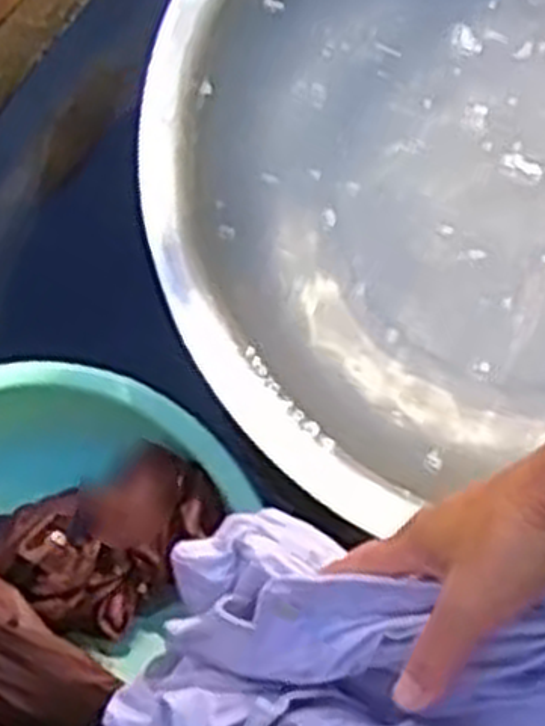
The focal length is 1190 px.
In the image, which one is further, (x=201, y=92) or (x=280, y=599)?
(x=201, y=92)

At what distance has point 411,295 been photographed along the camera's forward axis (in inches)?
40.85

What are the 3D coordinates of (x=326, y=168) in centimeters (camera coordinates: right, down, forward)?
(4.5, -16.3, 99.1)

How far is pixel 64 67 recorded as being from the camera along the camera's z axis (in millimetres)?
1138

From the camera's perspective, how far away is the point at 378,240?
101.8 cm

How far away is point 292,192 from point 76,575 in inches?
13.96

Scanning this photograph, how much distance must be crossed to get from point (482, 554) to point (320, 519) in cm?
46.1

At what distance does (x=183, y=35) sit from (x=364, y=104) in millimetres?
164

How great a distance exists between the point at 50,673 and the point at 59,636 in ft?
0.12

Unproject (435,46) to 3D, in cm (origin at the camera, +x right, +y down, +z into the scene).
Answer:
(13.6, -26.6, 99.6)

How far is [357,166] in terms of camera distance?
993mm

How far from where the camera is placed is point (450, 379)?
1054 millimetres

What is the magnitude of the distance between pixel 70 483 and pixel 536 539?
0.59 meters

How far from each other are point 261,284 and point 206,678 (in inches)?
17.87

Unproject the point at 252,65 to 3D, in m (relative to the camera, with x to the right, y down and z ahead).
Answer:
(-0.016, -0.250, 0.988)

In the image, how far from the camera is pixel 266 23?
0.99m

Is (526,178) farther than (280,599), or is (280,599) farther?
(526,178)

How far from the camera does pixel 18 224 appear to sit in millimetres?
1139

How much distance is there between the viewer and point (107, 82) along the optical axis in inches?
45.15

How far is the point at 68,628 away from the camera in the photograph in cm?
94.4
